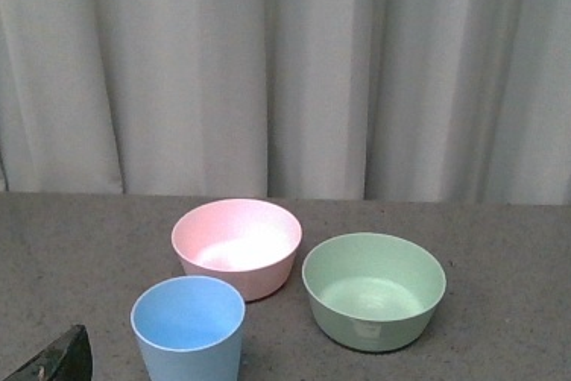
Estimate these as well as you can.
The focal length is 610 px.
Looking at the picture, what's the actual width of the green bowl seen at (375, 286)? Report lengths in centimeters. It's about 11.3 cm across.
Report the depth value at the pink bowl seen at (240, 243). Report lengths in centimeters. That's 61.0 cm.
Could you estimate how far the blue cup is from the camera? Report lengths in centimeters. About 45.2 cm.
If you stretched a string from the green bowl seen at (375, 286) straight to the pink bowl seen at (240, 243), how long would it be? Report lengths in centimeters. ~14.3 cm
